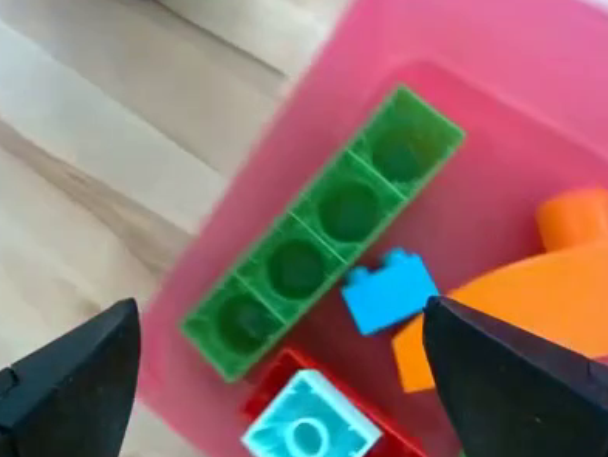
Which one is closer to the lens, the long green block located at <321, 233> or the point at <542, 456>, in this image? the point at <542, 456>
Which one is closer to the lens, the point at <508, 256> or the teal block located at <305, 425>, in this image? the teal block located at <305, 425>
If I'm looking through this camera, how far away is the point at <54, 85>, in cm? approximately 25.7 cm
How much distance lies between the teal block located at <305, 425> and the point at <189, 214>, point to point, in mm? approximately 118 mm
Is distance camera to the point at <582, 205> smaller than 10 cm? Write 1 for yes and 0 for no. 0
